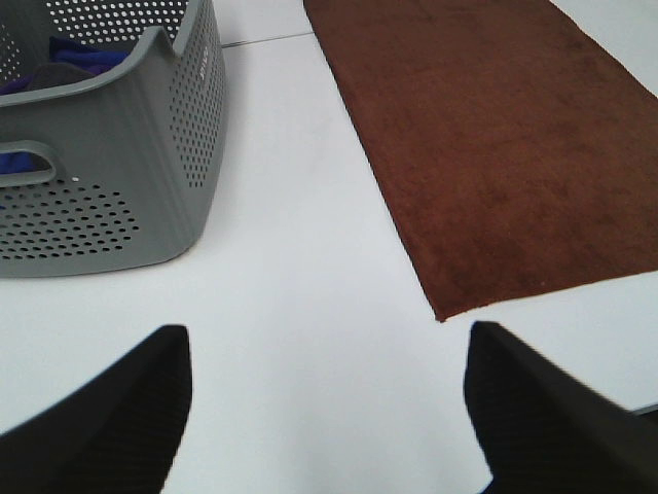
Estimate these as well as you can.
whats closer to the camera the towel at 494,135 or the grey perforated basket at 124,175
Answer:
grey perforated basket
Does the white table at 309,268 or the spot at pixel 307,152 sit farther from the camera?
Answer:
spot at pixel 307,152
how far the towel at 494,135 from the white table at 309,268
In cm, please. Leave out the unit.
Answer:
25.5
